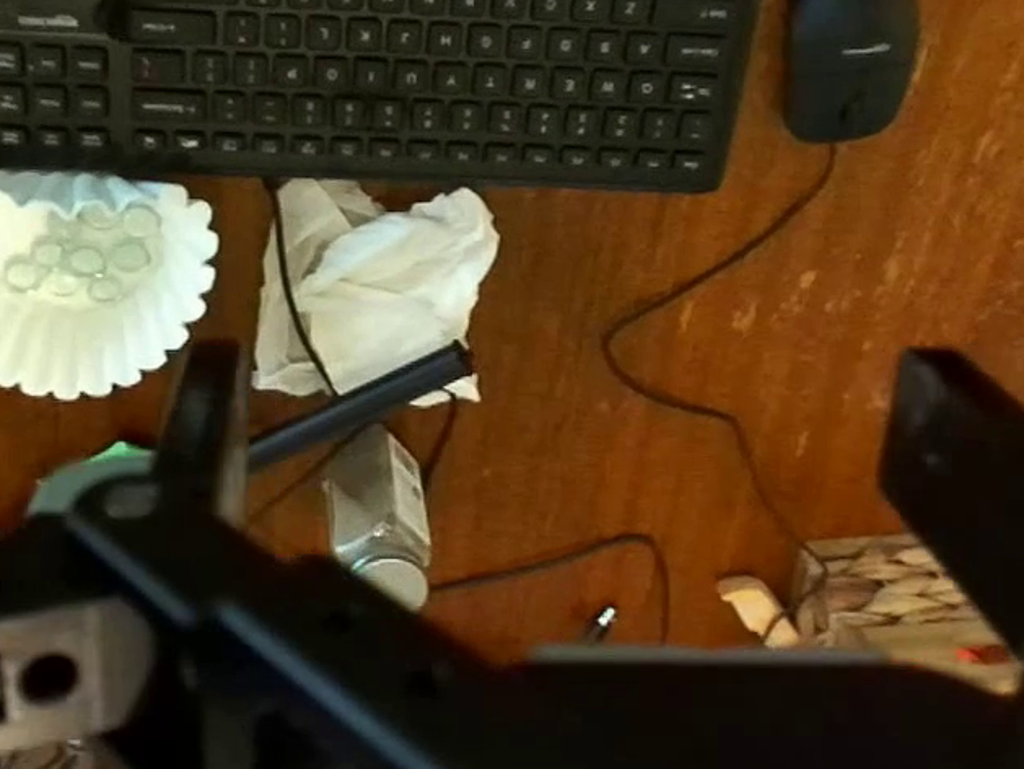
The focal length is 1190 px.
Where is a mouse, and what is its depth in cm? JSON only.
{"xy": [852, 31], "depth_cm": 56.6}
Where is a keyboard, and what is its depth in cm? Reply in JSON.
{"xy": [135, 28], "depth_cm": 54.8}
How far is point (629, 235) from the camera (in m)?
0.643
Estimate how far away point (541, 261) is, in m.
0.648
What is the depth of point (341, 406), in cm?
65.9
